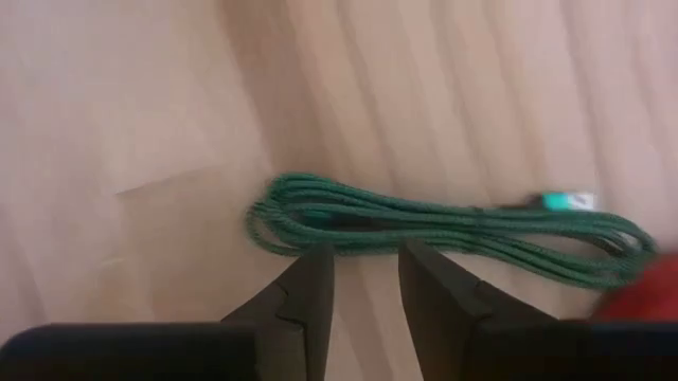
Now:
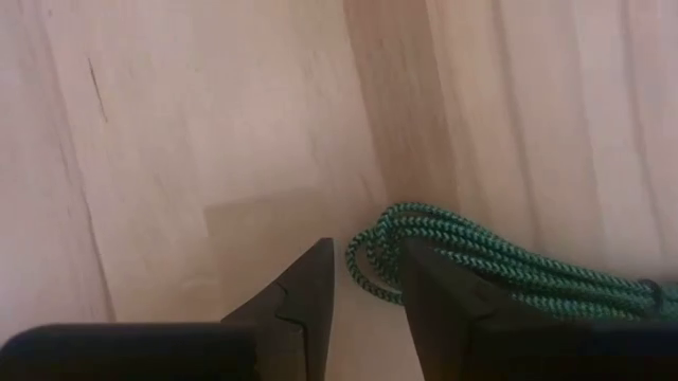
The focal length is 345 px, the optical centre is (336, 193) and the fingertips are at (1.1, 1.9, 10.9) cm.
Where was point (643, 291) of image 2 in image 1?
[471, 215]
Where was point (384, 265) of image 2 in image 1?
[275, 223]
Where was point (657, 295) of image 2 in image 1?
[480, 216]
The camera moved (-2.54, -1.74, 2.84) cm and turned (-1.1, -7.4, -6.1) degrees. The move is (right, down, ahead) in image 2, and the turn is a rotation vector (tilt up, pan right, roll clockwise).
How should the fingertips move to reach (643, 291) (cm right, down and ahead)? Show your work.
Match in image 1: (471, 215)
Lens distortion: small
Without the rotation = (471, 215) rotated by (1.1, 7.4, 6.1) degrees = (522, 227)
Parallax in x = 522 - 643 = -121 px
Pixels from centre = 522 - 336 = 186 px
Depth = (focal length · move right - pixels from centre · move ahead) / parallax = (345 · (-2.54) - 186 · 2.84) / (-121) = (-876.3 - 528.24) / (-121) = -1404.54 / (-121) = 11.6 cm
Right of the camera ≈ 10.5 cm
Down from the camera ≈ 3.4 cm
From the fingertips = (right, down, depth) - fingertips = (10.5, 3.4, 11.6) - (1.1, 1.9, 10.9) = (9.4, 1.5, 0.7) cm
If I closed now, would that point be between the fingertips? no
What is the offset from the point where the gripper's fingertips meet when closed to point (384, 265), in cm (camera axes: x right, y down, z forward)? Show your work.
Match in image 1: (275, 223)
Lens distortion: small
Without the rotation = (275, 223) rotated by (1.1, 7.4, 6.1) degrees = (318, 212)
Parallax in x = 318 - 384 = -66 px
Pixels from centre = 318 - 336 = -18 px
Depth = (focal length · move right - pixels from centre · move ahead) / parallax = (345 · (-2.54) - (-18) · 2.84) / (-66) = (-876.3 - (-51.12)) / (-66) = -825.18 / (-66) = 12.5 cm
Right of the camera = (x - centre x) · depth / focal length = (384 - 336) · 12.5 / 345 = 1.7 cm
Down from the camera = (y - centre y) · depth / focal length = (265 - 193) · 12.5 / 345 = 2.6 cm
From the fingertips = (right, down, depth) - fingertips = (1.7, 2.6, 12.5) - (1.1, 1.9, 10.9) = (0.6, 0.7, 1.6) cm
If I closed now, would that point be between the fingertips? maybe
